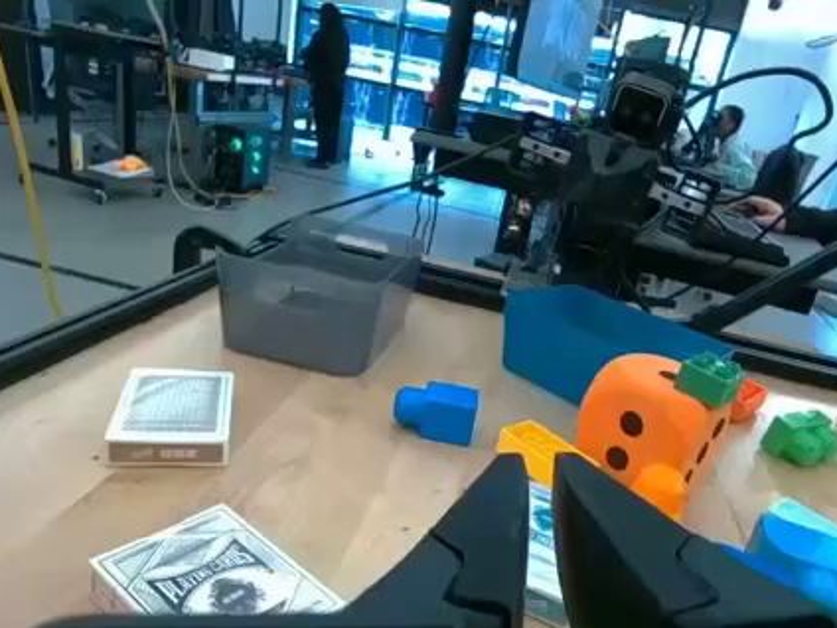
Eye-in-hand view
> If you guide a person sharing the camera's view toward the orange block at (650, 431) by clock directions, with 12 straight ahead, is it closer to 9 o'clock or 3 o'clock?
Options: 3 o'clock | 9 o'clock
3 o'clock
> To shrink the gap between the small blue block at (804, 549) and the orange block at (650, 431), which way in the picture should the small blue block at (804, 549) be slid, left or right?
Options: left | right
left
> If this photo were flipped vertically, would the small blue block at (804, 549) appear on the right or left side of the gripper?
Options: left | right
right
